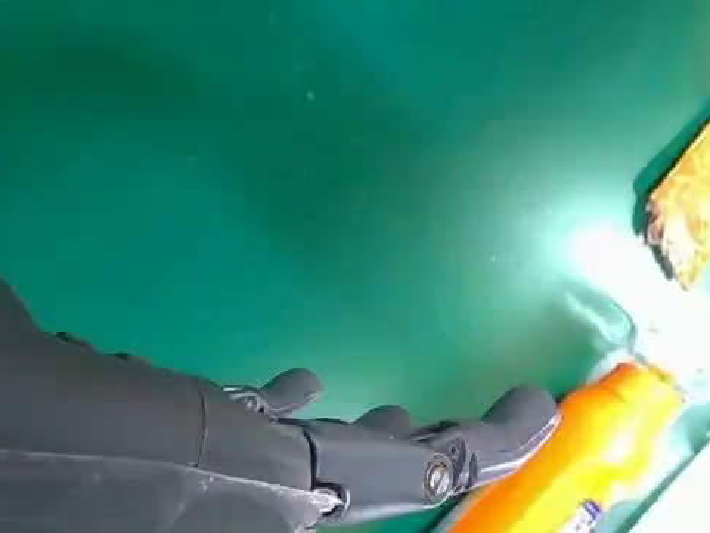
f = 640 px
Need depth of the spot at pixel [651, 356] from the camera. I'd estimate 41.2 centimetres.
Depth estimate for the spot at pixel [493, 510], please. I'd say 37.6 centimetres.
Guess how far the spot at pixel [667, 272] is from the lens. 42.4 centimetres.
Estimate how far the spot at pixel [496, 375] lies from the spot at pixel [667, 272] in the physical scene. Roughly 15.2 centimetres.
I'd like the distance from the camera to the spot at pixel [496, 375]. Around 37.6 centimetres.
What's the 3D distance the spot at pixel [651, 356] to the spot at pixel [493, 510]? approx 14.8 centimetres
